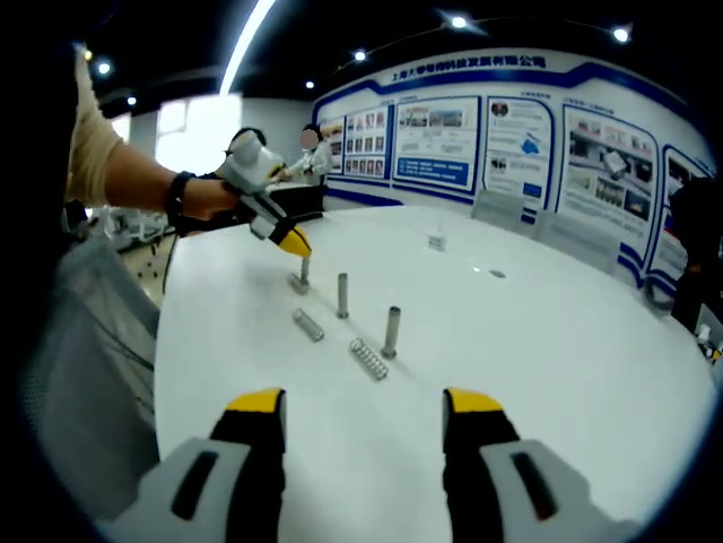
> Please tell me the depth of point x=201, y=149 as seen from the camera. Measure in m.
The z-distance from the camera to point x=201, y=149 is 3.1 m.
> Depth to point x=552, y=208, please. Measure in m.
The distance from the camera to point x=552, y=208 comes out to 1.5 m.
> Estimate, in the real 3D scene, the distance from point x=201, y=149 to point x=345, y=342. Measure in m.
Point x=201, y=149 and point x=345, y=342 are 4.8 m apart.
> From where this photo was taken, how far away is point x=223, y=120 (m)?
From where the picture was taken, point x=223, y=120 is about 3.1 m away.
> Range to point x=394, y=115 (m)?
In this image, the depth of point x=394, y=115 is roughly 2.5 m.
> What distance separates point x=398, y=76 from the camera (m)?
In camera coordinates, point x=398, y=76 has a depth of 2.2 m.
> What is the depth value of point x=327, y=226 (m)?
The estimated depth of point x=327, y=226 from the camera is 0.7 m.
